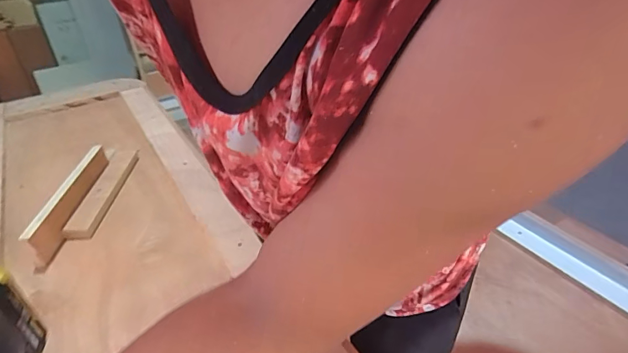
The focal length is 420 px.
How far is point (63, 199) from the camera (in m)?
0.81
